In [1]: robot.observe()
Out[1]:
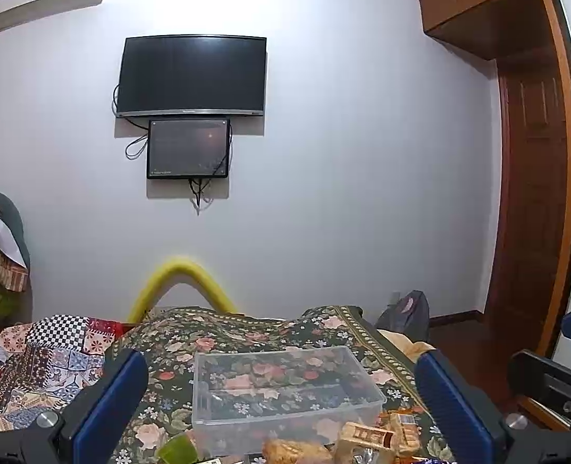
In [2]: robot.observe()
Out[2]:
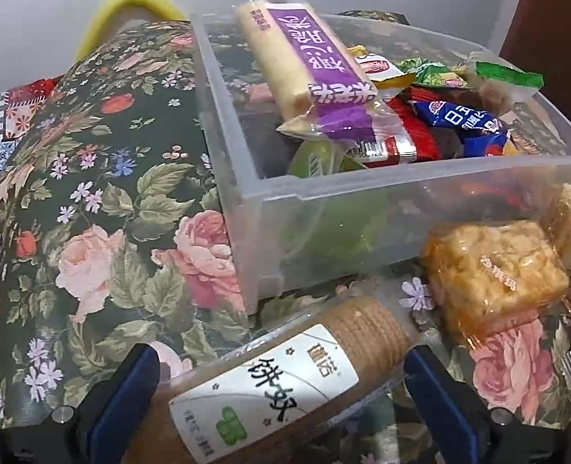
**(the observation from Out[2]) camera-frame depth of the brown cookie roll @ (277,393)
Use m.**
0.09 metres

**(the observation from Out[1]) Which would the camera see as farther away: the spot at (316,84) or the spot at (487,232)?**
The spot at (487,232)

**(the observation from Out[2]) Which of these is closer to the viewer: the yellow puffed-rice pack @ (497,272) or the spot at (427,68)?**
The yellow puffed-rice pack @ (497,272)

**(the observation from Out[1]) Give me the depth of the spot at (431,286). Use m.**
2.01 metres

